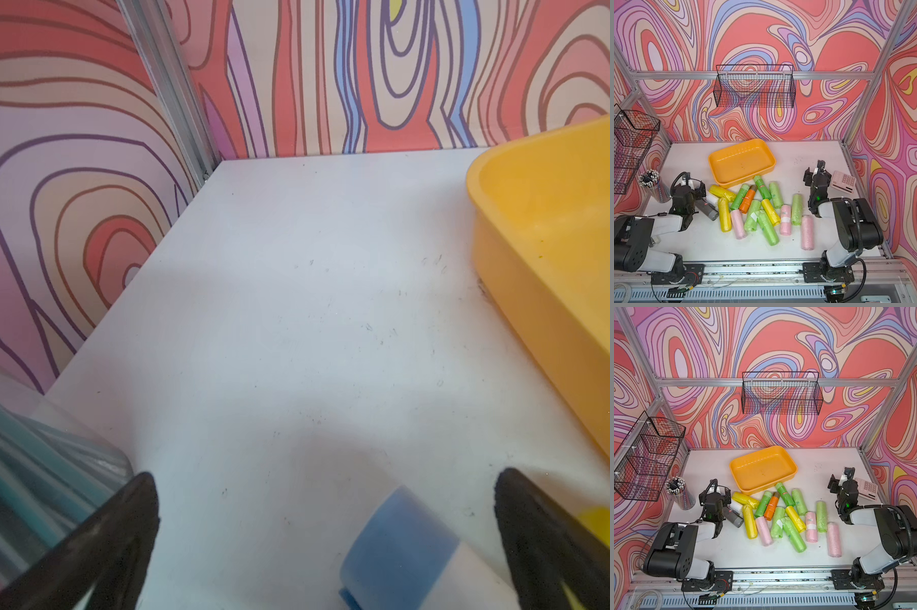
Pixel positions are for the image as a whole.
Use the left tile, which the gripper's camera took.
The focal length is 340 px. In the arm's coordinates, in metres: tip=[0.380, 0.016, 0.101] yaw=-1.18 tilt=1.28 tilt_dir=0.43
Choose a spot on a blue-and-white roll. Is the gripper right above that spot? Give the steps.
Blue-and-white roll: pixel (398, 539)
Spot straight below the gripper: (341, 548)
Error right in the image ≈ 0.022 m
Error up in the image ≈ 0.001 m
Image right, in the arm's axes = (cos(yaw), sin(yaw)) = (cos(-1.18), sin(-1.18)) = (0.381, -0.925)
Image up, in the arm's axes = (-sin(yaw), cos(yaw)) = (0.925, 0.381)
Move = error right × image right + error up × image up = 0.022 × (0.381, -0.925) + 0.001 × (0.925, 0.381) = (0.009, -0.020) m
New position = tip + move = (0.380, 0.016) + (0.009, -0.020) = (0.389, -0.004) m
Length of the move = √(0.009² + (-0.020)²) = 0.022 m
Lined up (within 0.02 m)? 0.022 ≥ 0.02, so no
